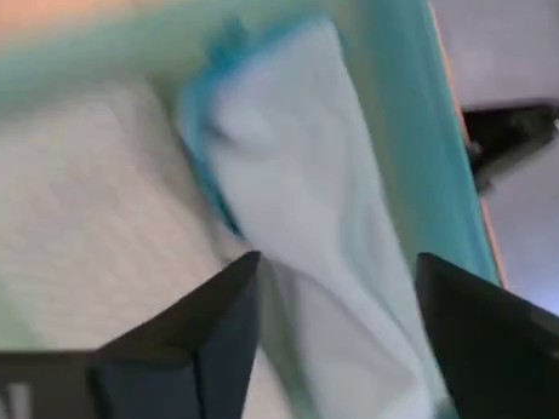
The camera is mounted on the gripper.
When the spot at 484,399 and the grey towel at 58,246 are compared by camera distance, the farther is the grey towel at 58,246.
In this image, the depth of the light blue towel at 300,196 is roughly 148 mm.
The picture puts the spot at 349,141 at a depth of 154 mm.
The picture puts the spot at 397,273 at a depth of 165 mm.
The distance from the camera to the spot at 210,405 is 63 mm.
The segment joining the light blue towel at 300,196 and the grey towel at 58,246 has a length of 88 mm.
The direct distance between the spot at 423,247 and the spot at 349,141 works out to 63 mm.
